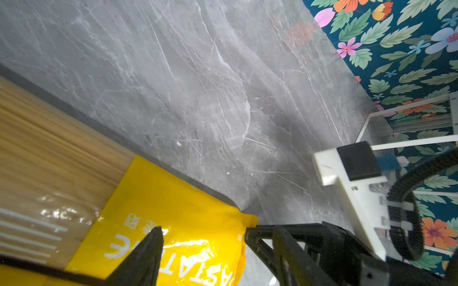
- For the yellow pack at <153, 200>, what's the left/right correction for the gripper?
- 5.1 cm left
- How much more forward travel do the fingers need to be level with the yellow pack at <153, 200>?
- Around 3.4 cm
